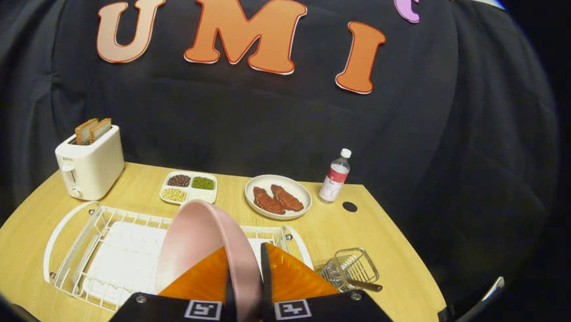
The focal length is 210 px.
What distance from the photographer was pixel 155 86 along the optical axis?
0.56m

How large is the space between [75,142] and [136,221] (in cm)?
29.1

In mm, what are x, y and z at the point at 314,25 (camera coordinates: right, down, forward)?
(116, -483, 549)

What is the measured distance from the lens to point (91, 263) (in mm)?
214

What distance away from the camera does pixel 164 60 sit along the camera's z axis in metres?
0.52

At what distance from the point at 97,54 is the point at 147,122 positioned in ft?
1.24

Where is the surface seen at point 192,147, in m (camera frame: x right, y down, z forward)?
(-0.320, -0.055, 0.689)

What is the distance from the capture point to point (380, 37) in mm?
590

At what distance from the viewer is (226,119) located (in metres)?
0.66

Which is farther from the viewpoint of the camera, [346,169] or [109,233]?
[346,169]

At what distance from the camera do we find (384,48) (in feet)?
2.01

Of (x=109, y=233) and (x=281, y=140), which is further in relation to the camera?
(x=281, y=140)

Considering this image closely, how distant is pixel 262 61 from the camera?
58.7cm

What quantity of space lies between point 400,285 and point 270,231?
348 millimetres

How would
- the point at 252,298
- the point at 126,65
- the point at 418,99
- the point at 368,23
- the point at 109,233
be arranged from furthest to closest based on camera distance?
1. the point at 418,99
2. the point at 368,23
3. the point at 126,65
4. the point at 109,233
5. the point at 252,298

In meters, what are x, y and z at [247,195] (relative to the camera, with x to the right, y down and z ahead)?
(-0.097, 0.105, 0.551)

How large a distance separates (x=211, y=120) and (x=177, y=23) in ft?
1.30

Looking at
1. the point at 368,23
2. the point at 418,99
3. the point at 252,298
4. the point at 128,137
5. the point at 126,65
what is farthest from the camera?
the point at 418,99

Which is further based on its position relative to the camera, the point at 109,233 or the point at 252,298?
the point at 109,233

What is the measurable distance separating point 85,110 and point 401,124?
125.1 centimetres

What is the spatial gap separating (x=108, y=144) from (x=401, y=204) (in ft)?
3.81

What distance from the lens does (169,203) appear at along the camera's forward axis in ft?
1.51

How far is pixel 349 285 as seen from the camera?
28.4cm
